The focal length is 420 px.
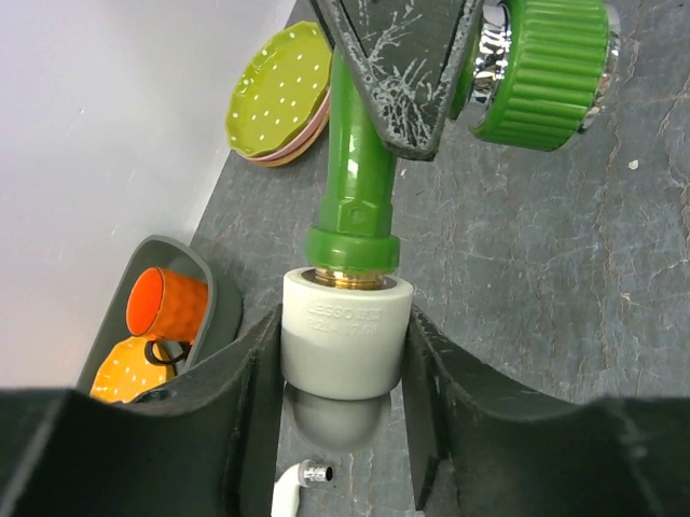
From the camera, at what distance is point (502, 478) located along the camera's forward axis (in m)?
0.061

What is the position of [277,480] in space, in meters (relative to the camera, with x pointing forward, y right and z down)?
(0.422, -0.074, 0.222)

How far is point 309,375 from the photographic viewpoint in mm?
120

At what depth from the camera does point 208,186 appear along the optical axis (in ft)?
2.225

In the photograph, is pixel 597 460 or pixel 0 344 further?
pixel 0 344

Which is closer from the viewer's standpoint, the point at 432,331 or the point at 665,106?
the point at 432,331

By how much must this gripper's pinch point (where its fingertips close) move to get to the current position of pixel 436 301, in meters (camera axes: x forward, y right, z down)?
(0.224, 0.076, 0.018)

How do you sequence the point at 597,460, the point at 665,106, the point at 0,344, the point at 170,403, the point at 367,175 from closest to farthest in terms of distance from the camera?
1. the point at 597,460
2. the point at 170,403
3. the point at 367,175
4. the point at 665,106
5. the point at 0,344

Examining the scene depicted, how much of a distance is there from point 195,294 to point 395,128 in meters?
0.487

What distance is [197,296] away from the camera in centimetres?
53.5

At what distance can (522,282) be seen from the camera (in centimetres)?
33.1

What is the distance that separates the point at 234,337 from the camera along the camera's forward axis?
0.530m

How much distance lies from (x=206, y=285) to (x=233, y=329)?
8.5 centimetres

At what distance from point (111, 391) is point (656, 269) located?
2.226ft

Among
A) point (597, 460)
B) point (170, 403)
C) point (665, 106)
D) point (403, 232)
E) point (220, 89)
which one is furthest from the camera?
point (220, 89)

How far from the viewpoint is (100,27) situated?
54.3cm

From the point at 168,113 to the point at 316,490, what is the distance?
547mm

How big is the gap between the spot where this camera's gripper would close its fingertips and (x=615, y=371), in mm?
224

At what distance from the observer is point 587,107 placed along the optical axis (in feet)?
0.336

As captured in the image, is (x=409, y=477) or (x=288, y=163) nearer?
(x=409, y=477)

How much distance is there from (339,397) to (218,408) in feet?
0.191

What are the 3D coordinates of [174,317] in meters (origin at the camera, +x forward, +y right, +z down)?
(0.509, -0.214, 0.069)

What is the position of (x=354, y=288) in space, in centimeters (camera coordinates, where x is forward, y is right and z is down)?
(11.9, 0.1, 0.8)

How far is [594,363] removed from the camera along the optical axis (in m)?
0.285

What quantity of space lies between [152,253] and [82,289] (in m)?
0.108

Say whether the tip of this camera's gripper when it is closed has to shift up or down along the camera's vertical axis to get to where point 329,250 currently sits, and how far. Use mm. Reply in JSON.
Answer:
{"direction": "up", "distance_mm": 21}

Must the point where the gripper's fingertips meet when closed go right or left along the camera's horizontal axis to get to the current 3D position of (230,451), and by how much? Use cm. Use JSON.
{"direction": "left", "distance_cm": 1.9}
